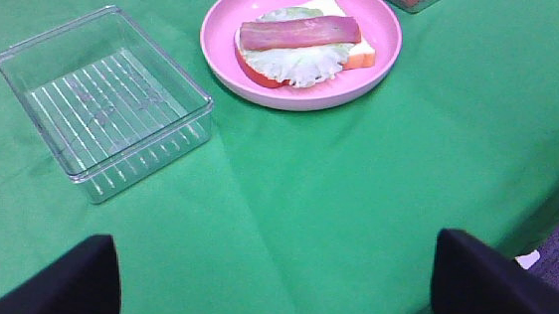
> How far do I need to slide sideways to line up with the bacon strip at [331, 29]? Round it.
7 centimeters to the right
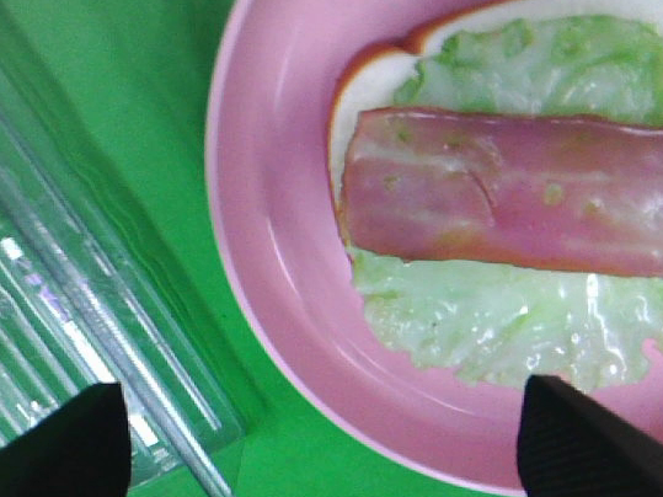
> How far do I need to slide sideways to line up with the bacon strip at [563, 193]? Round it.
7 centimeters to the right
